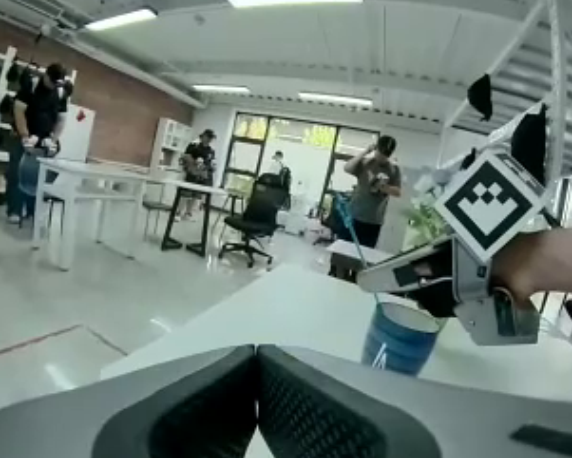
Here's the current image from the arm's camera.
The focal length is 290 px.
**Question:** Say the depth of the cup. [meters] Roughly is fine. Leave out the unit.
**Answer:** 0.3

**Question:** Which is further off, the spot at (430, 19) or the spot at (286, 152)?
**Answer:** spot at (286, 152)

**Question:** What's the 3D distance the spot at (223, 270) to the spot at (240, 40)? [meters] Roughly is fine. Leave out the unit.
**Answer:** 3.6

